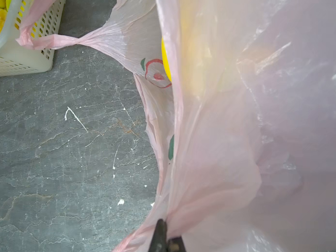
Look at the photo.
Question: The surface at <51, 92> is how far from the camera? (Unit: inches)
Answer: 12.9 inches

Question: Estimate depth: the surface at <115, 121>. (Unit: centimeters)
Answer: 28.3 centimeters

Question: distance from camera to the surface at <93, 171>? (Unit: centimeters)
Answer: 26.9 centimeters

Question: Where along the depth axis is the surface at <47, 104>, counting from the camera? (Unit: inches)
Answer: 12.7 inches

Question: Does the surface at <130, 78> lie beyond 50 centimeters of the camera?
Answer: No

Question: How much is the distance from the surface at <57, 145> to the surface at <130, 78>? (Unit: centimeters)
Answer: 17.2 centimeters

